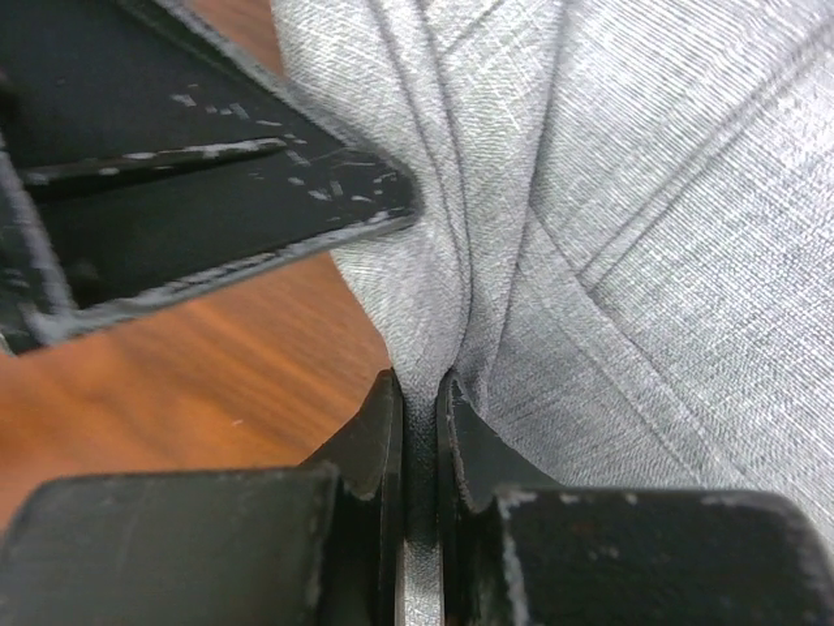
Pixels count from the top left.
- The cloth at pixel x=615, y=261, left of the hand or right of it?
- Right
- How far in the gripper's pointing direction does the cloth lie beyond the fingertips?
- Approx. 0.011 m
